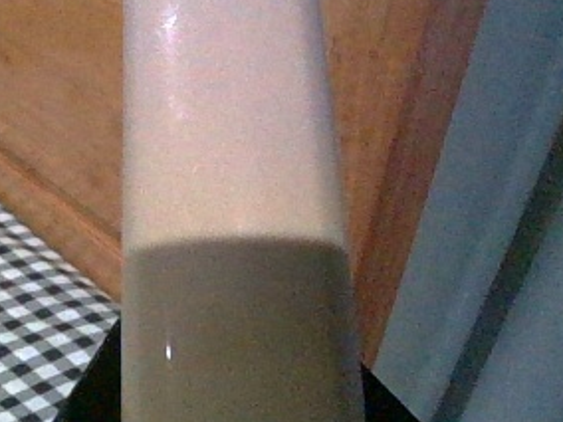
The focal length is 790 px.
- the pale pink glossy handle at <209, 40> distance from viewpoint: 85 millimetres
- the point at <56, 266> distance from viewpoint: 587 millimetres
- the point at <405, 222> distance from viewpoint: 414 millimetres
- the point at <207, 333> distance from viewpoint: 73 millimetres
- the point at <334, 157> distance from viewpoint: 86 millimetres
